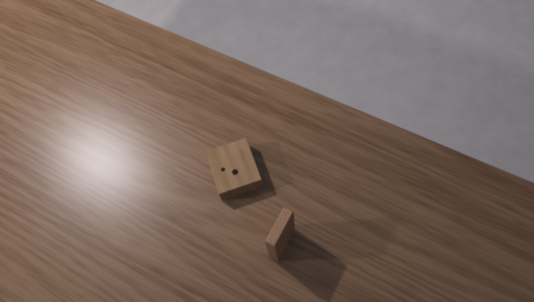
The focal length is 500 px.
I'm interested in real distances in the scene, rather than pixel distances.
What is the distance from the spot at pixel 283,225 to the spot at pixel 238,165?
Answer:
13.6 cm.
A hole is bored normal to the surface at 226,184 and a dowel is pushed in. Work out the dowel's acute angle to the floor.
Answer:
90°.
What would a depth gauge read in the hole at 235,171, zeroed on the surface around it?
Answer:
1.0 cm.
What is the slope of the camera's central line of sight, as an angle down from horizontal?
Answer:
63°.
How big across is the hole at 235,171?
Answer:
0.9 cm.
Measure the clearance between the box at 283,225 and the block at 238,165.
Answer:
6.9 cm.
